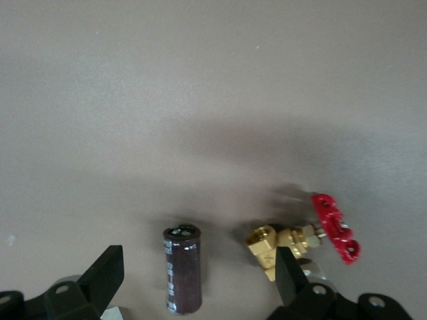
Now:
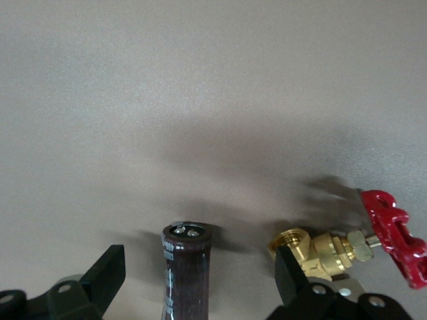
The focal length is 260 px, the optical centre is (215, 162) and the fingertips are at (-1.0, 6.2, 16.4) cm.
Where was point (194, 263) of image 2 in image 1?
[188, 256]
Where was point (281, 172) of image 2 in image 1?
[255, 181]
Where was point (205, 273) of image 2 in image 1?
[197, 263]
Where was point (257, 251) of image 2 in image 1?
[237, 244]
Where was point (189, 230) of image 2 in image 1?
[183, 231]
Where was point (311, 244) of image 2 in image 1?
[276, 237]
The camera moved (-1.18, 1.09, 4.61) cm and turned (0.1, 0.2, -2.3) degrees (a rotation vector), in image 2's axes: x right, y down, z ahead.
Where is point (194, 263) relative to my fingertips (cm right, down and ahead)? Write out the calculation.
In image 1: (188, 256)
Lens distortion: small
Corrected for the turn = (188, 256) rotated by (-0.1, -0.2, 2.3) degrees = (183, 255)
Disparity in x = 183 − 194 = -11 px
Pixels from centre = 183 − 215 = -32 px
Depth = (focal length × move right − pixels from centre × move ahead) / disparity = (260 × (-1.18) − (-32) × 4.61) / (-11) = (-306.8 − (-147.52)) / (-11) = -159.28 / (-11) = 14.5 cm
Right of the camera = (x − centre x) × depth / focal length = (194 − 215) × 14.5 / 260 = -1.2 cm
Down from the camera = (y − centre y) × depth / focal length = (263 − 162) × 14.5 / 260 = 5.6 cm
Offset = (right, down, depth) − fingertips = (-1.2, 5.6, 14.5) − (-1.0, 6.2, 16.4) = (-0.2, -0.6, -1.9) cm
Is that point where the fingertips would close? yes
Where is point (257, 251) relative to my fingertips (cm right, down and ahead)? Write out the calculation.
In image 1: (237, 244)
Lens distortion: small
Corrected for the turn = (237, 244) rotated by (-0.1, -0.2, 2.3) degrees = (233, 245)
Disparity in x = 233 − 257 = -24 px
Pixels from centre = 233 − 215 = 18 px
Depth = (focal length × move right − pixels from centre × move ahead) / disparity = (260 × (-1.18) − 18 × 4.61) / (-24) = (-306.8 − 82.98) / (-24) = -389.78 / (-24) = 16.2 cm
Right of the camera = (x − centre x) × depth / focal length = (257 − 215) × 16.2 / 260 = 2.6 cm
Down from the camera = (y − centre y) × depth / focal length = (251 − 162) × 16.2 / 260 = 5.5 cm
Offset = (right, down, depth) − fingertips = (2.6, 5.5, 16.2) − (-1.0, 6.2, 16.4) = (3.6, -0.7, -0.2) cm
Is that point where the fingertips would close? maybe
